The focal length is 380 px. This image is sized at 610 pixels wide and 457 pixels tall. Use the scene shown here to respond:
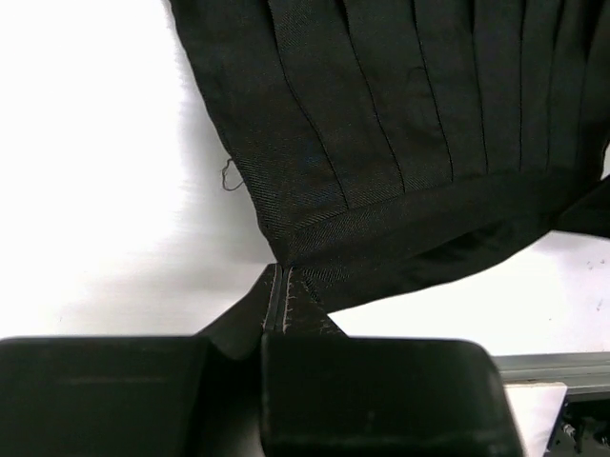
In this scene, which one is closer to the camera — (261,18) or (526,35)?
(261,18)

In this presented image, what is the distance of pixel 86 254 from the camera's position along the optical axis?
9.72 inches

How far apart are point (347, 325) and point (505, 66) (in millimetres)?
232

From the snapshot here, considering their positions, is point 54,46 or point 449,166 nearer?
point 54,46

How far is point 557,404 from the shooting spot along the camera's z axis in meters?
0.418

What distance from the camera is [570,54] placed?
281 millimetres

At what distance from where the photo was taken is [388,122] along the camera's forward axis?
0.247m

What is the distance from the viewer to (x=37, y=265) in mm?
240

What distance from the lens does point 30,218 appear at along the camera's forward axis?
232mm

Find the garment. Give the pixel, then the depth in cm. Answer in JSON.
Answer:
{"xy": [381, 124], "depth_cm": 24.5}

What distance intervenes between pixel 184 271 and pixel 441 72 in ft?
0.744

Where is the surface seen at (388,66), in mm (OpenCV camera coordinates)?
(59, -108, 242)

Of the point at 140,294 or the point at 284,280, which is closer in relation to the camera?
the point at 284,280

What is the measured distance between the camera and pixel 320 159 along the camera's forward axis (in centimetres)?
22.4

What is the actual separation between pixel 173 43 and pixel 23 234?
153mm

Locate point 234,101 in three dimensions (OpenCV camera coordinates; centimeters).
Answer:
(-3.6, -7.6, 21.7)

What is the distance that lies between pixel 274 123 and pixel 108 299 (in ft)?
0.546

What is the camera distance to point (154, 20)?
22.2cm
